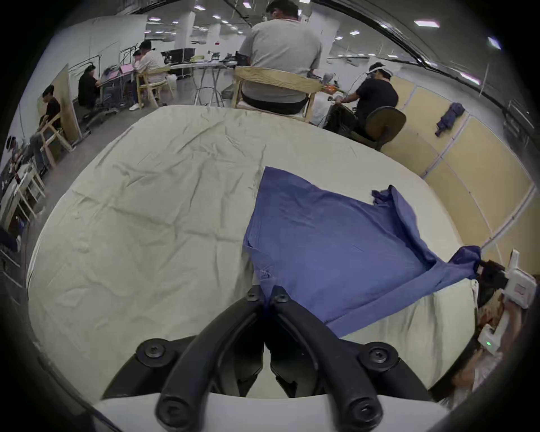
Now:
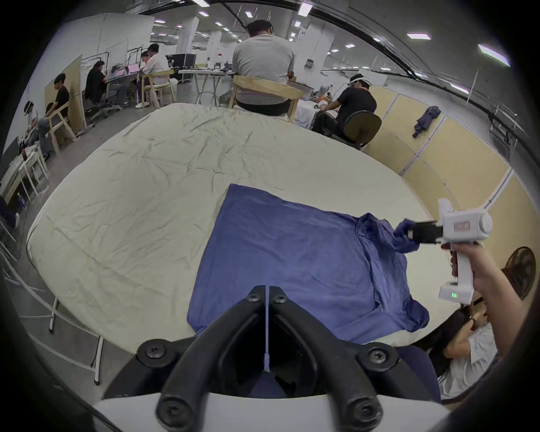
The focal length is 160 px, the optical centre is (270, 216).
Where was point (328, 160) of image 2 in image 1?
[366, 183]
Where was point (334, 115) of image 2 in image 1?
[352, 109]
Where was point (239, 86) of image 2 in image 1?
[244, 79]
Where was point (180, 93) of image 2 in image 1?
[181, 88]
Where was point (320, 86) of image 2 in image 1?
[324, 74]
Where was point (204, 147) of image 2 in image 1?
[198, 183]
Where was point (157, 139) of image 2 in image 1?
[134, 171]
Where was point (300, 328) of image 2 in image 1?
on the gripper
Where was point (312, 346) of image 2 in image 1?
on the gripper
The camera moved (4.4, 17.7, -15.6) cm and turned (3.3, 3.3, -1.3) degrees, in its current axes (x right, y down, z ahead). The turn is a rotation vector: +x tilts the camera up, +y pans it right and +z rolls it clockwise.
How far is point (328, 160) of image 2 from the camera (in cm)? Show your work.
Same point in image 1: (366, 183)
Lens distortion: too large to triangulate
Estimated depth ≈ 67.9 cm
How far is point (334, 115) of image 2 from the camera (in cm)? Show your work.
Same point in image 1: (352, 109)
Lens distortion: too large to triangulate
Estimated depth ≈ 148.9 cm
